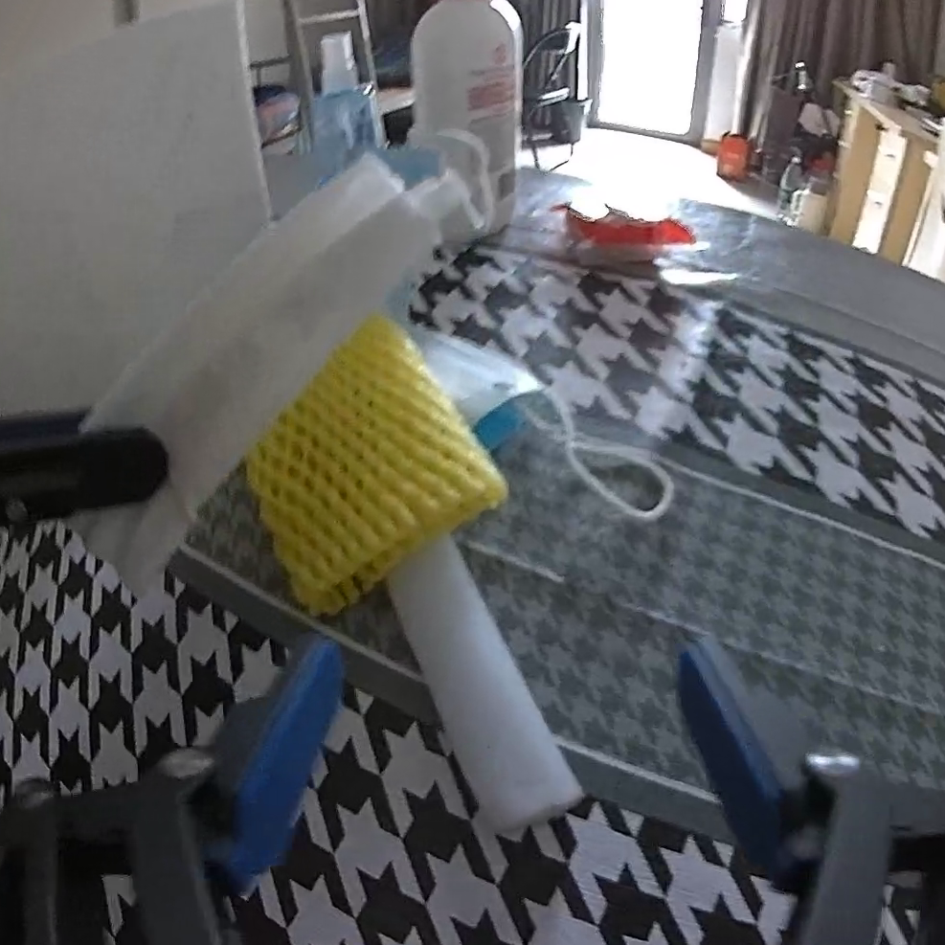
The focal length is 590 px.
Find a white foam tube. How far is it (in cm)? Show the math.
Pixel: (483, 683)
Opposite edges: (436, 709), (518, 667)
Size in the image = √((518 − 436)² + (709 − 667)²) = 92 px
Physical size ≈ 2.2 cm
Depth = focal length × physical size ÷ size in the image = 590 × 2.2 ÷ 92 = 14.1 cm
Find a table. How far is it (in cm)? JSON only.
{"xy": [843, 453], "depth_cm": 20.4}
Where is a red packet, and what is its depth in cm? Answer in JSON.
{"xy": [627, 230], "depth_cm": 28.1}
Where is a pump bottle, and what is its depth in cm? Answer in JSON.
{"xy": [469, 99], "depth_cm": 25.2}
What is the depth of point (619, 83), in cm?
306.9
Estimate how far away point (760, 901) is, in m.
0.103
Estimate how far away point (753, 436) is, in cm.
20.9
